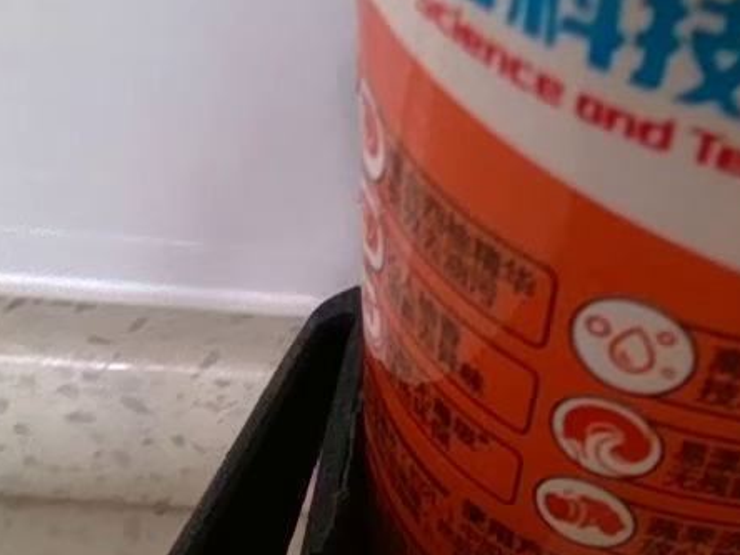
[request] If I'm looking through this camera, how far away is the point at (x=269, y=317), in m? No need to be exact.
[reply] 0.19 m
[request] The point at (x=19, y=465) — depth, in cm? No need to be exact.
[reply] 20 cm
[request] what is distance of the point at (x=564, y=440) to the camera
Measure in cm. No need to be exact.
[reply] 6 cm
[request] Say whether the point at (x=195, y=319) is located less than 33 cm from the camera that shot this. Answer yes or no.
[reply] yes
